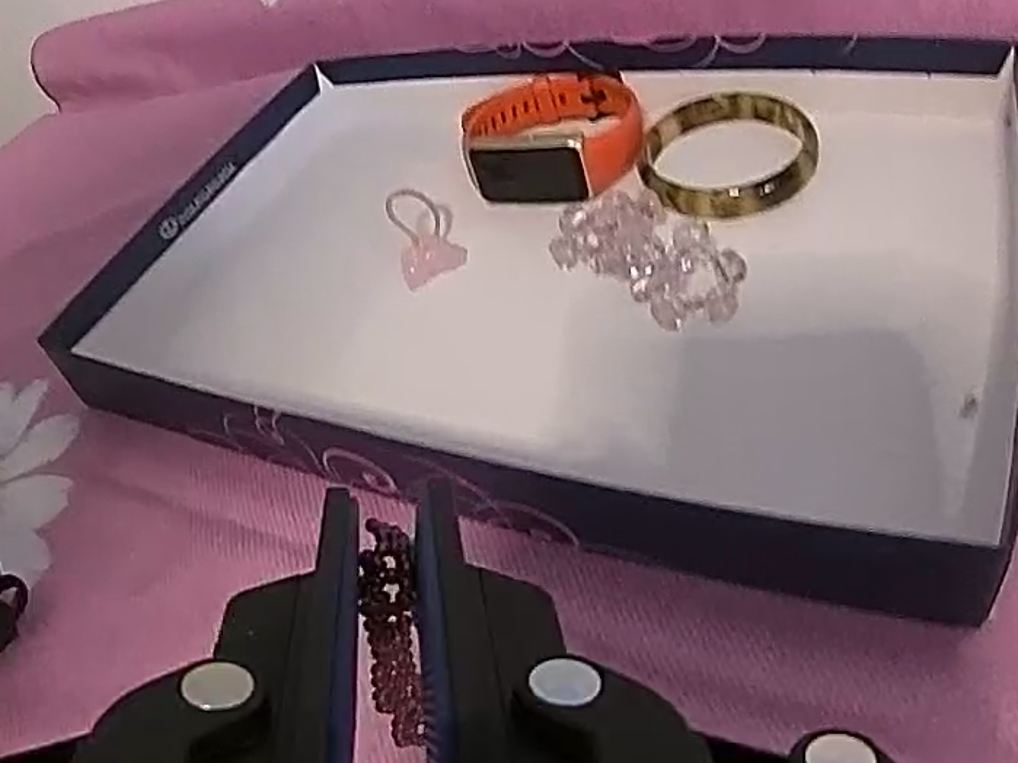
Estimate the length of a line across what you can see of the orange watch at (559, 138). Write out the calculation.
Real span ≈ 6.1 cm
Endpoints: (463, 138), (641, 138)
Apparent span = 641 − 463 = 178 px
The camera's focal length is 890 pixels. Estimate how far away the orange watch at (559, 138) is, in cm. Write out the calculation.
Depth = focal length × real span ÷ apparent span = 890 × 6.1 ÷ 178 = 30.5 cm
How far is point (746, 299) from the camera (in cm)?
23.3
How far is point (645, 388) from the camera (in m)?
0.226
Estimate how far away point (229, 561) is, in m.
0.235
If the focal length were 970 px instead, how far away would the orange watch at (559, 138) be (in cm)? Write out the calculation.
Depth = focal length × real span ÷ apparent span = 970 × 6.1 ÷ 178 = 33.2 cm
